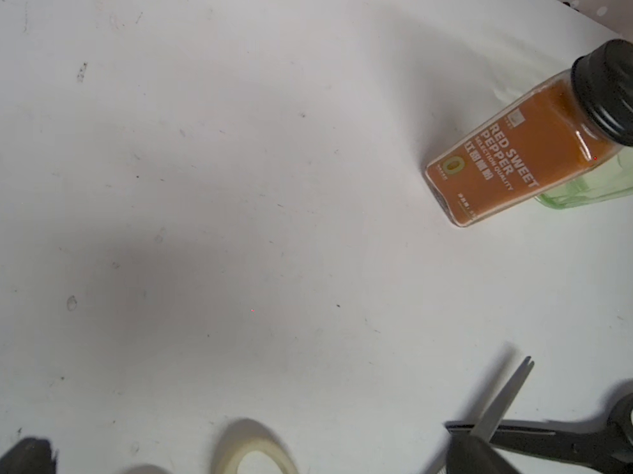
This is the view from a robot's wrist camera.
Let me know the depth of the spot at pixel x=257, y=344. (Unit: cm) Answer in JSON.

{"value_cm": 20.3}

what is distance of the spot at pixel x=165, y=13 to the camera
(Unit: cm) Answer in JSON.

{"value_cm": 23.4}

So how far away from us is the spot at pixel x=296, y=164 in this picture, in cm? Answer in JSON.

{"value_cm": 24.2}

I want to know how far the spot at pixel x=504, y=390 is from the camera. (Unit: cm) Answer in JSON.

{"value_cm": 25.8}

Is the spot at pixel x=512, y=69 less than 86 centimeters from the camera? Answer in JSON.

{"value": true}

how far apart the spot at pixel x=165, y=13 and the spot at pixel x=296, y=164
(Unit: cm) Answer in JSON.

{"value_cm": 11.3}

